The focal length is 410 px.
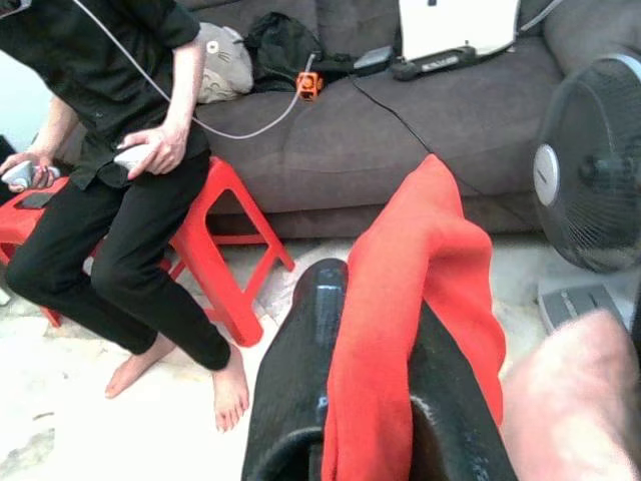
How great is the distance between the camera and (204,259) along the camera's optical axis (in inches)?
37.09

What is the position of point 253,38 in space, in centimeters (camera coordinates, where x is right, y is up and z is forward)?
(-20.9, 63.0, 129.2)

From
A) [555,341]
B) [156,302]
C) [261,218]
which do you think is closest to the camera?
[555,341]

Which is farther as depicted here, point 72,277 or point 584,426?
point 72,277

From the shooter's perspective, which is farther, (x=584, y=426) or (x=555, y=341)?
(x=555, y=341)

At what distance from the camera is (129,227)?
2.533 feet

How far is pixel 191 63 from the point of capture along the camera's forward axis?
2.859 feet

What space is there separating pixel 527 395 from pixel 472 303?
49.7cm

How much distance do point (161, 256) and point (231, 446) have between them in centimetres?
44.1

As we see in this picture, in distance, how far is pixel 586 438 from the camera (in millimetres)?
441

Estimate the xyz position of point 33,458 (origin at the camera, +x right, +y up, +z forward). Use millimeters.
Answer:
(-704, -549, 1000)

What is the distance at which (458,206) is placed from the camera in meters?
0.122

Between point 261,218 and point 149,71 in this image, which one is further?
point 261,218

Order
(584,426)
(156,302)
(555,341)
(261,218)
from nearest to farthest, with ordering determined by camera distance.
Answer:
1. (584,426)
2. (555,341)
3. (156,302)
4. (261,218)

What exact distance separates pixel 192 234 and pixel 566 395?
0.749m

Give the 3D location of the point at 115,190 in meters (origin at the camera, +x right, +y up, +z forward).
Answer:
(-0.466, 0.103, 0.926)

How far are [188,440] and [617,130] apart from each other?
99.8 centimetres

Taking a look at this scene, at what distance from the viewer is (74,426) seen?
41.03 inches

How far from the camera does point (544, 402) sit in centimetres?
49.1

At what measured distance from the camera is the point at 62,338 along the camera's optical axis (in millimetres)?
1344

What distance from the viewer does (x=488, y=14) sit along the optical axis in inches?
39.10

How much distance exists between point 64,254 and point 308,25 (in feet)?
3.217

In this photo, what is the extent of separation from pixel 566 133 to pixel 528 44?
20.22 inches
